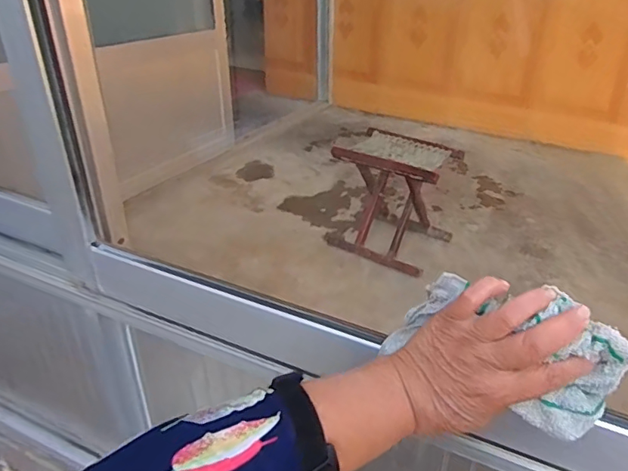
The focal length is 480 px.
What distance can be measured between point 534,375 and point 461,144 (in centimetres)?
196.1

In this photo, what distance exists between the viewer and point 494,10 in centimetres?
202.3

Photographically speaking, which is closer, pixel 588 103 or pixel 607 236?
pixel 607 236

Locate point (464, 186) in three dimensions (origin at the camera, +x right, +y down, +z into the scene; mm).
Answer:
(565, -183, 1719)

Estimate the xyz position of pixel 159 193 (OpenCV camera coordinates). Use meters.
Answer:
(-0.488, -0.145, 1.680)

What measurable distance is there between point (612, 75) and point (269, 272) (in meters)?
1.683

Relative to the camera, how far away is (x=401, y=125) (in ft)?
7.839

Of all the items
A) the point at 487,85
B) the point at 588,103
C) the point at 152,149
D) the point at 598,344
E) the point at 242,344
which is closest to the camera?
the point at 598,344

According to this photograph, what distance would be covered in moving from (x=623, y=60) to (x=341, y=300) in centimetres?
161.7

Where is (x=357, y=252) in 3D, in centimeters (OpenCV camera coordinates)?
(13.7, 4.8, 140.9)

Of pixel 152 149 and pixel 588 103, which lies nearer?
pixel 152 149

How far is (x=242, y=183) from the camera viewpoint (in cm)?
179.2

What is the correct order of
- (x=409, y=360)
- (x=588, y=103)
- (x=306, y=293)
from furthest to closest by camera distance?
(x=588, y=103)
(x=306, y=293)
(x=409, y=360)

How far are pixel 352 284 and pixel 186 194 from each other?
0.700 metres

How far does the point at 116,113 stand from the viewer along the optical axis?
1.630m

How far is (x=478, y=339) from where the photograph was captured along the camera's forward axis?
13.32 inches

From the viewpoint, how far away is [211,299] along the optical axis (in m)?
0.667

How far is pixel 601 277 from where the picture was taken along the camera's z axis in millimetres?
1285

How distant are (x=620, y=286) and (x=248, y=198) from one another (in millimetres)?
1198

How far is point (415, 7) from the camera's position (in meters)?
2.195

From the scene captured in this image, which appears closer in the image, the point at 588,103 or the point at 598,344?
the point at 598,344

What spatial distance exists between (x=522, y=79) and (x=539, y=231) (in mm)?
995

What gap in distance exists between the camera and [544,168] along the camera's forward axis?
1873mm
